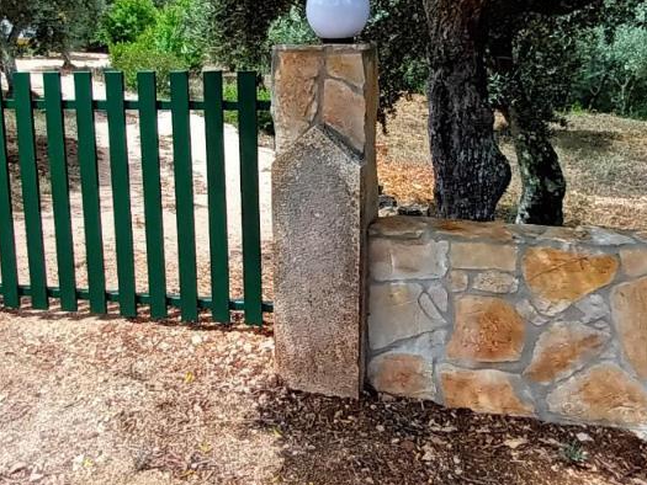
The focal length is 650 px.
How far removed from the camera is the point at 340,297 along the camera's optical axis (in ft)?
8.51

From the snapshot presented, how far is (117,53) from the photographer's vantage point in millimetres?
16433

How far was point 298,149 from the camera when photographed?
8.18 ft

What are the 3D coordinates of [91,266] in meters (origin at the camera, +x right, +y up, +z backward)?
(-1.20, -0.11, -3.36)

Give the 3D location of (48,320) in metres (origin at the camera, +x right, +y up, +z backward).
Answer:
(-1.43, -0.38, -3.40)

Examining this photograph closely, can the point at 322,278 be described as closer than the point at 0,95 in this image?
Yes

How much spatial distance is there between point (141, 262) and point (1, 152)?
1.56 m

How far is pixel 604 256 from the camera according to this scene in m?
2.39

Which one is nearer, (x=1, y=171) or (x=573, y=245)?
(x=573, y=245)

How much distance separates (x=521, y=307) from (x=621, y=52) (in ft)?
38.0

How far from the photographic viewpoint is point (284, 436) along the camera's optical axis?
2.52 meters

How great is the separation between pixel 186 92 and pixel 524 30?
359 centimetres

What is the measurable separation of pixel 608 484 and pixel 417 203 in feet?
14.0

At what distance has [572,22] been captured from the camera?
538 cm

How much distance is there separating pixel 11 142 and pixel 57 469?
6.08 m

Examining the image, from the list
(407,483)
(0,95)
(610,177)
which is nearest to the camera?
(407,483)

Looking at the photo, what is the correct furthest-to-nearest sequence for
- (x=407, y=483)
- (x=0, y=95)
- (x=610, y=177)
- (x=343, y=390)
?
1. (x=610, y=177)
2. (x=0, y=95)
3. (x=343, y=390)
4. (x=407, y=483)

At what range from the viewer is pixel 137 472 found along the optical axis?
2.32 metres

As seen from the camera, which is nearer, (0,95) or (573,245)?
(573,245)

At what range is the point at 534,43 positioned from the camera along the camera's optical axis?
18.3 feet

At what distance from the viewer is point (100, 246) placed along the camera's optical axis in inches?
132

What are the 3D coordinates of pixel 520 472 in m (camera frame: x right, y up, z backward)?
(0.67, -0.77, -2.38)

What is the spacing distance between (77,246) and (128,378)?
279 cm
